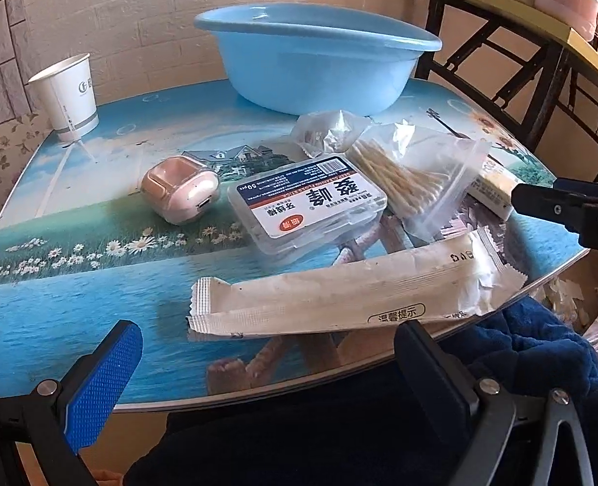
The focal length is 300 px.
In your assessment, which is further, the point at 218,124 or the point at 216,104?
the point at 216,104

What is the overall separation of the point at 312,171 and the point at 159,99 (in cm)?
24.9

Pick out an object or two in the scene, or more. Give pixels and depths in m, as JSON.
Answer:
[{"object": "earbud case", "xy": [180, 189], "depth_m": 0.154}]

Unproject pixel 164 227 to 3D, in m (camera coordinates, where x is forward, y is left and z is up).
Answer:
(0.170, 0.082, 0.009)

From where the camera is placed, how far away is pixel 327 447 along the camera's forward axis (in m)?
0.105

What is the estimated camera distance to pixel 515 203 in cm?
15.2

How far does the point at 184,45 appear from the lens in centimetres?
59.3

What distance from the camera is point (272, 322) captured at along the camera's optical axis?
12.3cm

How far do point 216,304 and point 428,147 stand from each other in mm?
165

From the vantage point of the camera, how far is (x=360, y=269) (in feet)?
0.455

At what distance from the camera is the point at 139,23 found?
19.86 inches

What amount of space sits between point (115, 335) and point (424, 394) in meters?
0.103

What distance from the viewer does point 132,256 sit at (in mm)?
154

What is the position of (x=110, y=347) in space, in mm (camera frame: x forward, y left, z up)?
(79, 60, -35)

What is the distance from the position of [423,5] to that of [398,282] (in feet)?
3.038

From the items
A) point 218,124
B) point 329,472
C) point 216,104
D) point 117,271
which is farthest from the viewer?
point 216,104

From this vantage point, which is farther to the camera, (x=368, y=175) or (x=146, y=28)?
(x=146, y=28)

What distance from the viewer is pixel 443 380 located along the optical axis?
0.071 m
